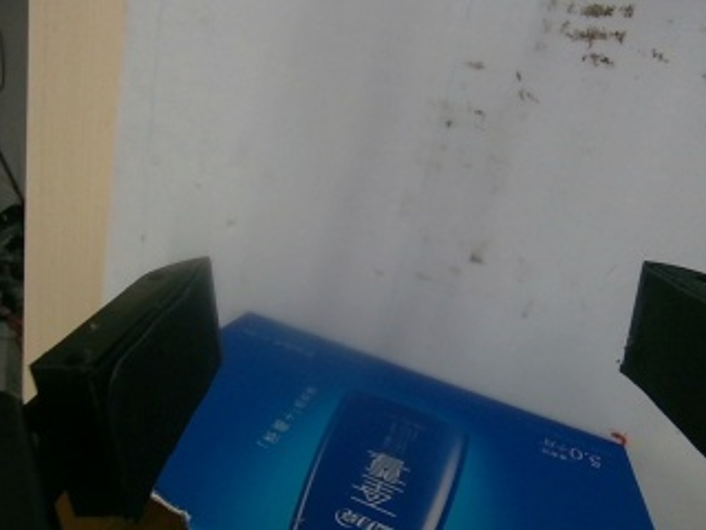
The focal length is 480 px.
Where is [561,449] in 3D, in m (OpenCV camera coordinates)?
(0.111, 0.098, 0.248)

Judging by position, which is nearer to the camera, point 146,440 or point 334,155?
point 146,440

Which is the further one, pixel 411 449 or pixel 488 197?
pixel 488 197

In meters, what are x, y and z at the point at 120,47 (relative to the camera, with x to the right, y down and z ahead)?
(-0.148, -0.139, 0.311)

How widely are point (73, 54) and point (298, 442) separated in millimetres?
301

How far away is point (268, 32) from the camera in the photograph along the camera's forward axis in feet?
0.891

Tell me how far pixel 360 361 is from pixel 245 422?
0.092m

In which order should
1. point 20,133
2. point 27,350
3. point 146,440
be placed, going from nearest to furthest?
point 146,440, point 27,350, point 20,133

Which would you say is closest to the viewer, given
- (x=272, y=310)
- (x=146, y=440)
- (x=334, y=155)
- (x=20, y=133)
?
(x=146, y=440)

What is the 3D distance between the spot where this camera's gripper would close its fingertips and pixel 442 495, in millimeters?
125

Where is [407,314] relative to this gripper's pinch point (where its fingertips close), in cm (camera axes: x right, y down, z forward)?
(1.8, 2.2, 17.5)

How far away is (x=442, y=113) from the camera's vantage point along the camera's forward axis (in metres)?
0.255

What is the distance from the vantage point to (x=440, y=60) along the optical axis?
0.249 metres

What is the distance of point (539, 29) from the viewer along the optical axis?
0.760ft

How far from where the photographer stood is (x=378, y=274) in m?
0.287

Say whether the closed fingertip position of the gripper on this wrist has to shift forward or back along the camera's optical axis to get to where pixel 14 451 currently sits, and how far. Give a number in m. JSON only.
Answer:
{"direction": "back", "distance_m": 0.057}

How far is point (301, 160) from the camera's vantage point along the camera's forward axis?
0.933ft

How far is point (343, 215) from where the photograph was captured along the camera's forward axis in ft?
0.935

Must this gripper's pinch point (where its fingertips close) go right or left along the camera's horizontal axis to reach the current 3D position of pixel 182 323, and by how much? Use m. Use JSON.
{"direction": "left", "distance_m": 0.044}

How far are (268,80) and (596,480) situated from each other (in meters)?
0.277

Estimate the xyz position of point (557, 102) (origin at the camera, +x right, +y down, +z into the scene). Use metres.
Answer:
(0.103, -0.082, 0.237)

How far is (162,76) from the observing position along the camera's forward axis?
0.975 feet

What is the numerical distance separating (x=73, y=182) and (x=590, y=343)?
1.200 ft

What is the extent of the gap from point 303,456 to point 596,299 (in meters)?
0.173

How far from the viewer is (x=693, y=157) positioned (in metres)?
0.226

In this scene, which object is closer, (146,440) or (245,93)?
(146,440)

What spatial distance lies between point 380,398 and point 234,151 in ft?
0.556
